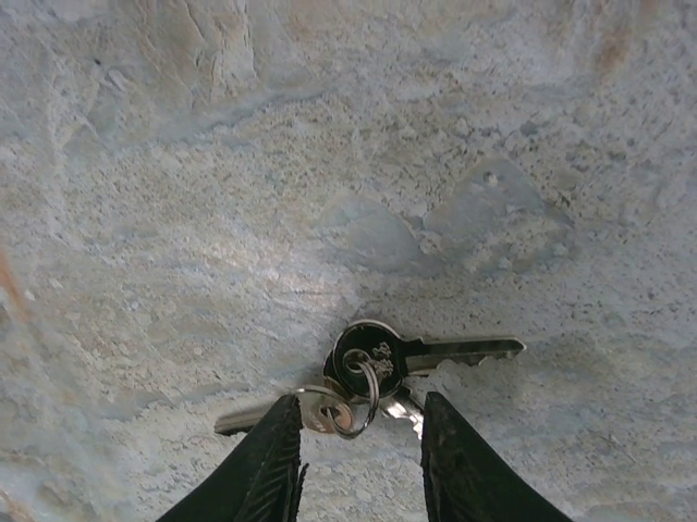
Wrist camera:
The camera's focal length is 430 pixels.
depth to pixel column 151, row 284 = 11.1 cm
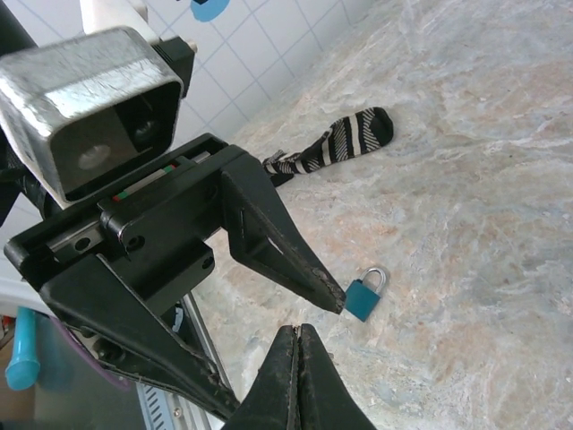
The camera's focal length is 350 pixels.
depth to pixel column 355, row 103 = 57.9 cm
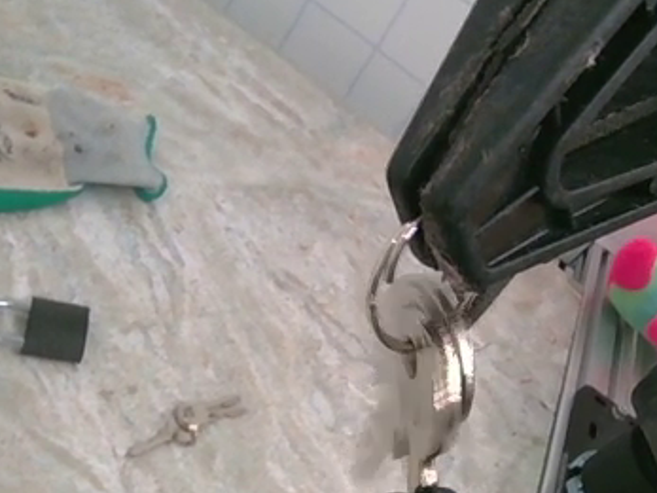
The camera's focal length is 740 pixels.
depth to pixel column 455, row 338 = 8.1 cm
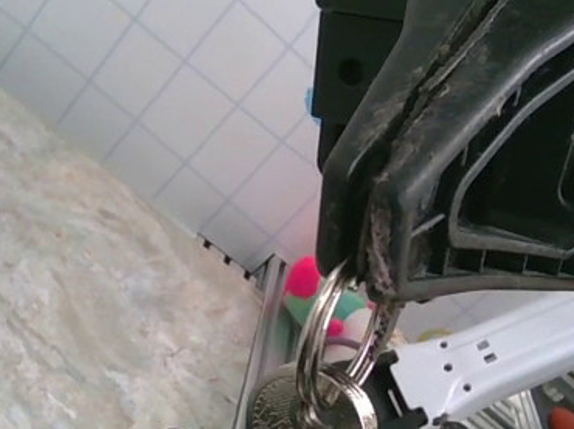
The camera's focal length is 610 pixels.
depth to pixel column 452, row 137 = 6.7 cm
